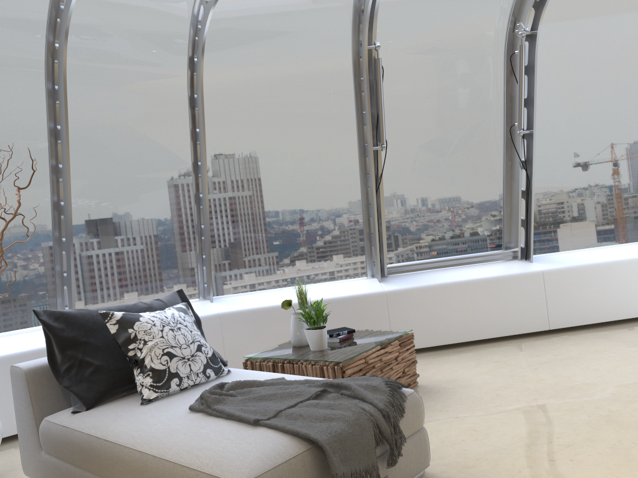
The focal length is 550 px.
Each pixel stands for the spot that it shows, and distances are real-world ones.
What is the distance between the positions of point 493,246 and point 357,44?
2.47 m

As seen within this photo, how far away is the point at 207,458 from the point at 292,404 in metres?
0.49

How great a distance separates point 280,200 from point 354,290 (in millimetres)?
1127

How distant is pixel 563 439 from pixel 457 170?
3.11 metres

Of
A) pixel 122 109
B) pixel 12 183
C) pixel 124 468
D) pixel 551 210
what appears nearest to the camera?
pixel 124 468

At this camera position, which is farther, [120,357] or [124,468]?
[120,357]

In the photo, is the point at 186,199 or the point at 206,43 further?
the point at 186,199

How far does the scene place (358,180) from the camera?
538cm

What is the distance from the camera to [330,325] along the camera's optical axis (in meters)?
5.11

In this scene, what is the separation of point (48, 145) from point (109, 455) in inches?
110

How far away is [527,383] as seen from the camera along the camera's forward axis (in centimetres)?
392

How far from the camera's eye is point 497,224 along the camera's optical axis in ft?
18.7

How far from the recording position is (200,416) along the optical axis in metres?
2.54

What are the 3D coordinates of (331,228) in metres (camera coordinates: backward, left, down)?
(-5.48, -0.13, -0.10)

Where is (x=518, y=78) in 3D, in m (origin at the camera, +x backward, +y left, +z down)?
(-5.02, -1.81, -1.46)

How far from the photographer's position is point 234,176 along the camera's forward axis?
522 centimetres

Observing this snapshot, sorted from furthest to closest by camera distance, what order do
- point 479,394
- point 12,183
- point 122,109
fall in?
point 122,109 > point 12,183 > point 479,394

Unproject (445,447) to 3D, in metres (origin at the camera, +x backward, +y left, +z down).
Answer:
(-2.98, -0.68, 1.13)

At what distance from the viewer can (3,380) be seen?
3.97 metres

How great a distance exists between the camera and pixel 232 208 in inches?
209

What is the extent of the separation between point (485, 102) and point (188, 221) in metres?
3.06

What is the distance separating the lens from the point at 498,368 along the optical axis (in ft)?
14.4
